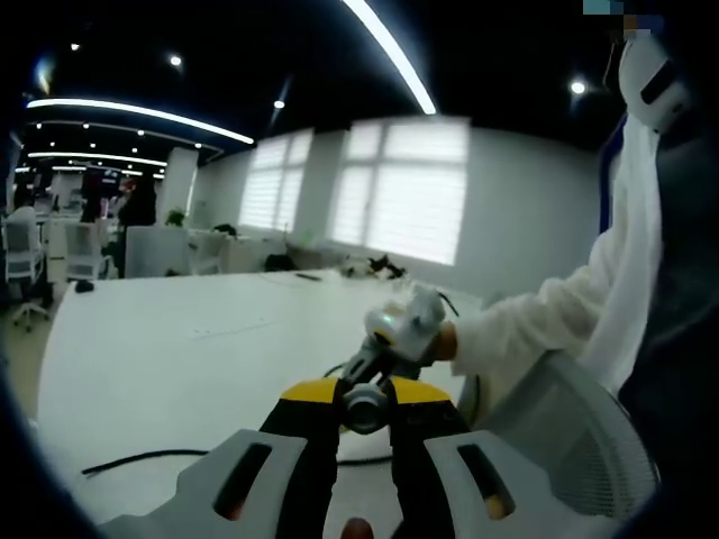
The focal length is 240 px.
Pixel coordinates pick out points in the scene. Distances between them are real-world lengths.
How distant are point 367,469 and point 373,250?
102.11 inches

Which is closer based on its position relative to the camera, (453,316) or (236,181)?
(453,316)

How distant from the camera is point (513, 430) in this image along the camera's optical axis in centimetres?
20.7

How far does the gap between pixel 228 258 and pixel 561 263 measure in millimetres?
3856

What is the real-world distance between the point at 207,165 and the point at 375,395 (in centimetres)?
659.2

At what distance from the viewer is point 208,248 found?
209.5 centimetres

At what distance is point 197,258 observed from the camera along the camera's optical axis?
2035mm

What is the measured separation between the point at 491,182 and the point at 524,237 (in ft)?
2.191

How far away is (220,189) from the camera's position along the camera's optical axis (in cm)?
425.3

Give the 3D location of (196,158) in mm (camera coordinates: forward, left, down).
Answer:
(3994, 3802, -2582)

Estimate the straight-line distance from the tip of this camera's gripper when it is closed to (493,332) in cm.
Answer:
22.4

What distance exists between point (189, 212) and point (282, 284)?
5451 millimetres

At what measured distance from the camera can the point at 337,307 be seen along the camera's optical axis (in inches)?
39.04

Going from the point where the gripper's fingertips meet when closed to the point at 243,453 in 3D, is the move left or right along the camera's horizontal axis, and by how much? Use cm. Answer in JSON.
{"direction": "left", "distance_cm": 3.7}

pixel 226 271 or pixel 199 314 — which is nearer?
pixel 199 314

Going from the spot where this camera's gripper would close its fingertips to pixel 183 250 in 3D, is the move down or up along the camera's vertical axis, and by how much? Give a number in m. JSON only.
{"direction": "up", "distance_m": 0.188}

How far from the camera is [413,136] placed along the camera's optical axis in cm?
248.0

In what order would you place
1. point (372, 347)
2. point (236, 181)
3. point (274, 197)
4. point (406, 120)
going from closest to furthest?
1. point (372, 347)
2. point (406, 120)
3. point (274, 197)
4. point (236, 181)

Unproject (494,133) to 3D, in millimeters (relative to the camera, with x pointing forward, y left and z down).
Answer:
(2026, -1478, -1553)

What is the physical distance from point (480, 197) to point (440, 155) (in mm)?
655

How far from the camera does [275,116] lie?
3253mm

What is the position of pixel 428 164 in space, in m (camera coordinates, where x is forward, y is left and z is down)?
(2.432, -0.747, -1.218)

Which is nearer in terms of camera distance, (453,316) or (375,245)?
(453,316)

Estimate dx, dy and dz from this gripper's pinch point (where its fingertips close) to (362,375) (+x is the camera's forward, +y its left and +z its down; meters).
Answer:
(0.154, 0.004, 0.067)

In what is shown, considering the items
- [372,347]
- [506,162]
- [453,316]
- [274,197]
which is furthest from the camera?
[274,197]

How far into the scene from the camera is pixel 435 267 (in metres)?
2.473

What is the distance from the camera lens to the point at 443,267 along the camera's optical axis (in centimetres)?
243.6
